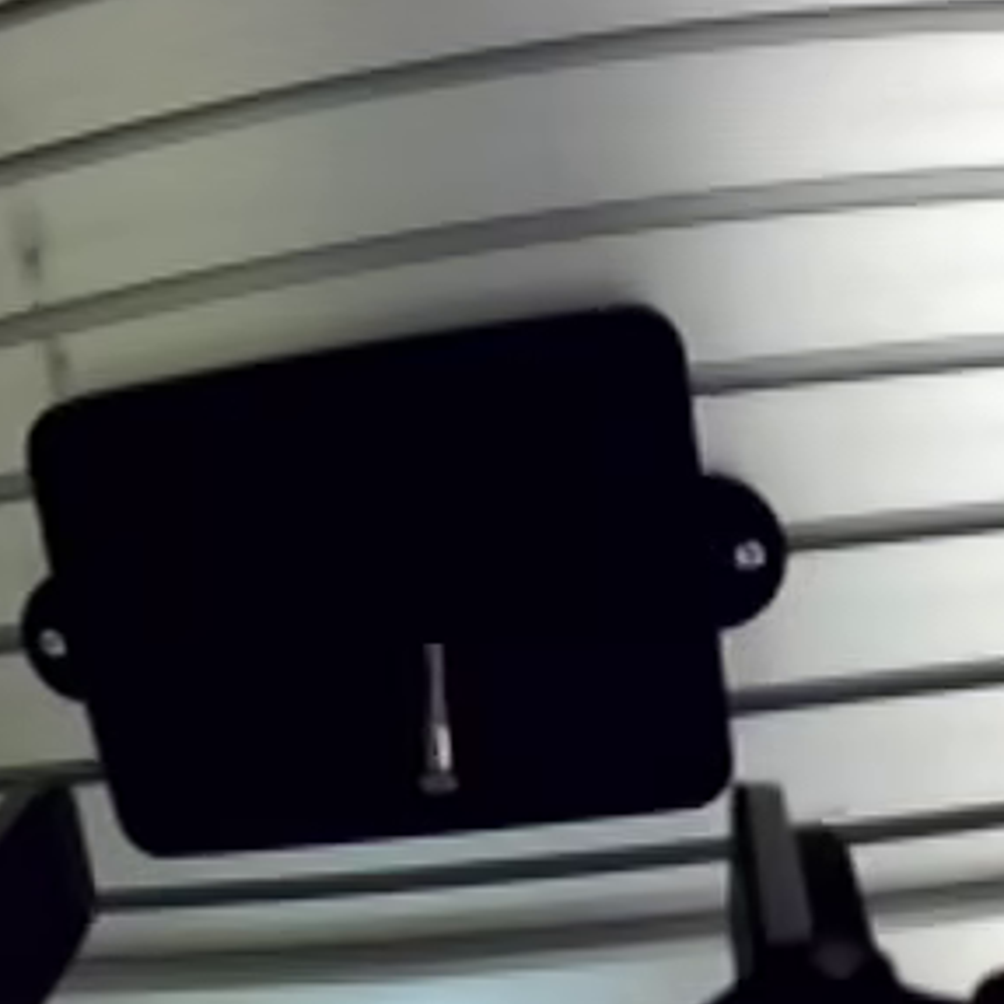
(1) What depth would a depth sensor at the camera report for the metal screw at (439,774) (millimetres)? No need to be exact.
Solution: 403 mm.
